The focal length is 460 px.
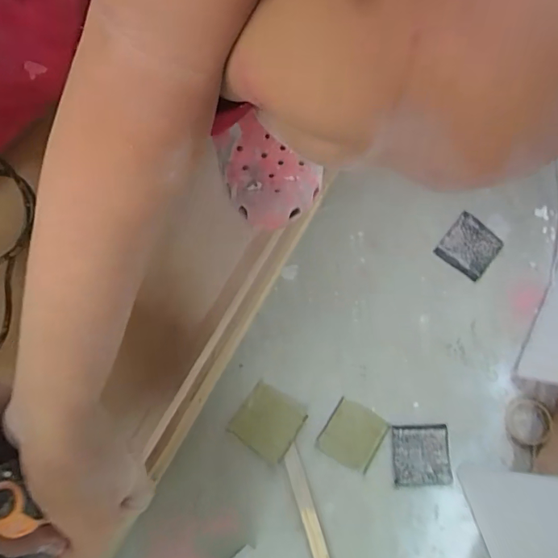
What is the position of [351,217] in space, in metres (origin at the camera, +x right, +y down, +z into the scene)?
(0.163, -0.139, 1.031)

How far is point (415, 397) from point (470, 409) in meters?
0.114

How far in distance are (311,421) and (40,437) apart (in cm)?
74.0

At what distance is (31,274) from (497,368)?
0.951 m

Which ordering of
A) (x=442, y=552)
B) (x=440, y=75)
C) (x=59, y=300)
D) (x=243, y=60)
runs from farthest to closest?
(x=442, y=552) → (x=59, y=300) → (x=243, y=60) → (x=440, y=75)

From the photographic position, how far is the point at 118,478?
0.279 metres

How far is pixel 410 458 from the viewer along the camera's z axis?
92.0cm

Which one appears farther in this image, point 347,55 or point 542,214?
point 542,214

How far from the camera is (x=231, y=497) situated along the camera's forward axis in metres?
0.894

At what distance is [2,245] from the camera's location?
1.603 feet

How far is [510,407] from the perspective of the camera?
3.168 ft

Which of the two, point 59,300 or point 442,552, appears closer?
point 59,300

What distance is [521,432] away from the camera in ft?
3.097

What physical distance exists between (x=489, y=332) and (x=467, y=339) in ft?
0.238

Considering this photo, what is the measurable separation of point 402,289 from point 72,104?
2.792 feet

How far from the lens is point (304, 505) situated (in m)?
0.892

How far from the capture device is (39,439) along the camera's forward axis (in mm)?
250

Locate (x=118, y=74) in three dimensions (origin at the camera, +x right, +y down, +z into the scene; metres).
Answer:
(-0.083, -0.106, 0.235)

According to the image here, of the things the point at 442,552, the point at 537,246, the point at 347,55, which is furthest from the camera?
the point at 537,246

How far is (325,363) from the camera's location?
0.978m

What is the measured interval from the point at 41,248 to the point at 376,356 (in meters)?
0.816

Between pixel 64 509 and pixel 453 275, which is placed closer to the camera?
pixel 64 509

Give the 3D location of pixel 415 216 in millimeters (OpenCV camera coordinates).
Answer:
(304, -140, 1028)
